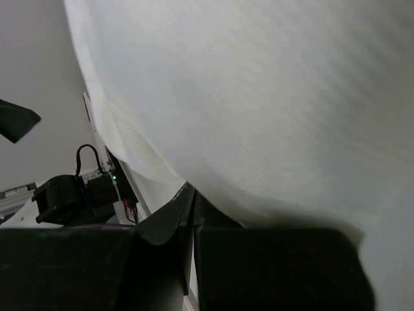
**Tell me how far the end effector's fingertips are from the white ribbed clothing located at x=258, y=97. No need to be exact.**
Approx. 9 cm

